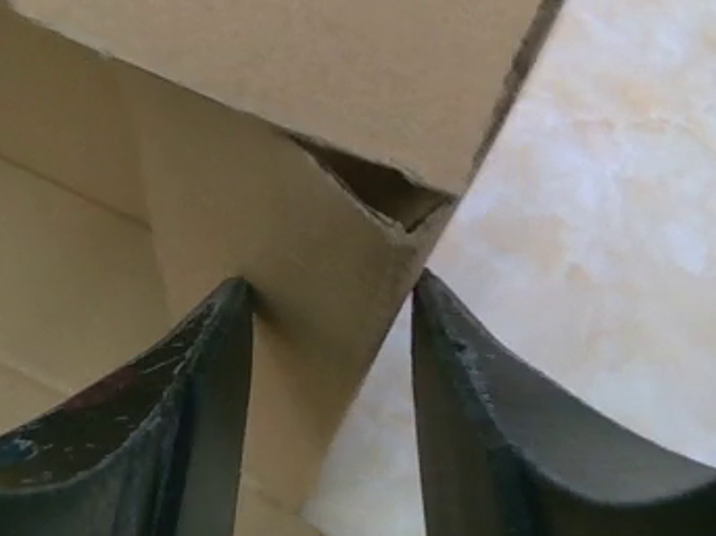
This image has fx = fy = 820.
Question: Where's the box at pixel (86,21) relative to the claw, left or right?
Answer: left

